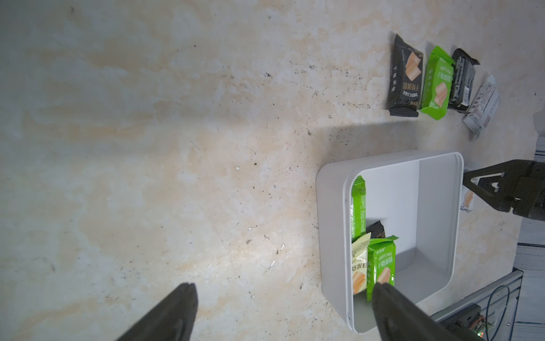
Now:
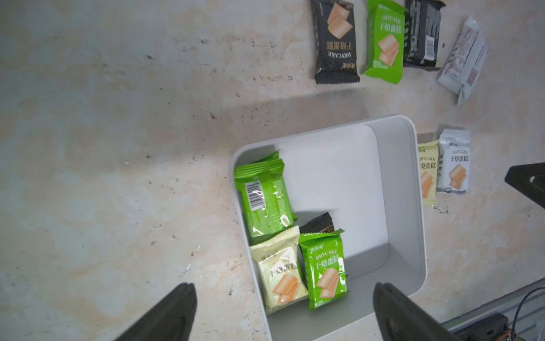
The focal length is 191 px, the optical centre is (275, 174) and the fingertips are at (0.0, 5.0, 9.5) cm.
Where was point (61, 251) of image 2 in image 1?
[171, 247]
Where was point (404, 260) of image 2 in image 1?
[430, 262]
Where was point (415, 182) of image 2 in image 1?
[454, 203]
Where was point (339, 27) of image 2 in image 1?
[413, 72]
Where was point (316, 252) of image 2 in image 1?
[379, 254]
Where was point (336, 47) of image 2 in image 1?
[408, 87]
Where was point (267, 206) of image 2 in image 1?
[353, 215]
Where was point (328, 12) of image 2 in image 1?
[406, 58]
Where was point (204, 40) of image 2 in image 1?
[312, 66]
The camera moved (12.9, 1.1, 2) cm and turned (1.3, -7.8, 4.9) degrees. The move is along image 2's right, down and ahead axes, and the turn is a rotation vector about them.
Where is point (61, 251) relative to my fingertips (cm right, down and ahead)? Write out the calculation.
Match in image 1: (171, 247)
Lens distortion: small
Without the rotation = (171, 247) rotated by (-1.3, 7.8, -4.9) degrees = (208, 255)
Shift in x = 208 - 61 = 147 px
Pixels from centre = 208 - 275 = -67 px
Depth = (focal length * move right - pixels from centre * move ahead) / shift = (191 * 12.9 - (-67) * 2) / 147 = (2463.9 - (-134)) / 147 = 2597.9 / 147 = 17.7 cm
Right of the camera ~ -20.0 cm
Down from the camera ~ 6.6 cm
From the fingertips = (right, down, depth) - fingertips = (-20.0, 6.6, 17.7) - (0.0, 5.0, 9.5) = (-20.0, 1.6, 8.2) cm
Between the fingers? no
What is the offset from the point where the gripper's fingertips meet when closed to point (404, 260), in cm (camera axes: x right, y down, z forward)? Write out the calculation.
Match in image 1: (430, 262)
Lens distortion: small
Without the rotation = (430, 262) rotated by (-1.3, 7.8, -4.9) degrees = (490, 263)
Shift in x = 490 - 404 = 86 px
Pixels from centre = 490 - 275 = 215 px
Depth = (focal length * move right - pixels from centre * move ahead) / shift = (191 * 12.9 - 215 * 2) / 86 = (2463.9 - 430) / 86 = 2033.9 / 86 = 23.7 cm
Right of the camera ~ 16.0 cm
Down from the camera ~ 9.9 cm
From the fingertips = (right, down, depth) - fingertips = (16.0, 9.9, 23.7) - (0.0, 5.0, 9.5) = (16.0, 4.9, 14.2) cm
Between the fingers? no
